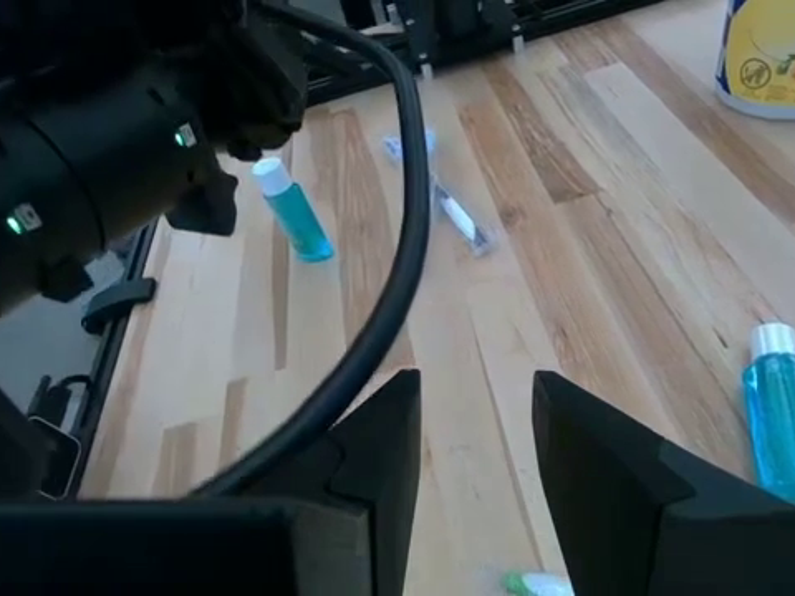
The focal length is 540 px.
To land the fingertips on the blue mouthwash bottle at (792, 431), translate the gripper 162 mm to the right, 90 mm down and 119 mm forward.
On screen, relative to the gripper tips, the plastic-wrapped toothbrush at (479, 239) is higher.
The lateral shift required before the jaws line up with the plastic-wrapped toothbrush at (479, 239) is 30 mm to the right.
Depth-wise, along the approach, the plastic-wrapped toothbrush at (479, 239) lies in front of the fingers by 310 mm.
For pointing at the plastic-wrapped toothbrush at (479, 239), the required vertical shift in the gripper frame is down.
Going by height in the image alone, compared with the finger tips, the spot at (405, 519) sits lower.
